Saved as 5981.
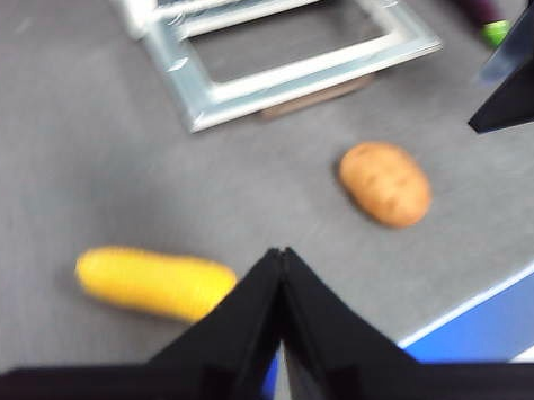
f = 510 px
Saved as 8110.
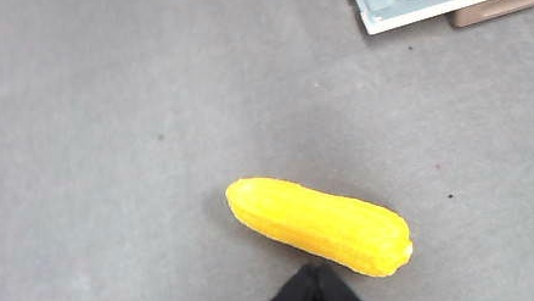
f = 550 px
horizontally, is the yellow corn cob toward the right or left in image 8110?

Right.

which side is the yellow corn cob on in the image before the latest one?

Left.

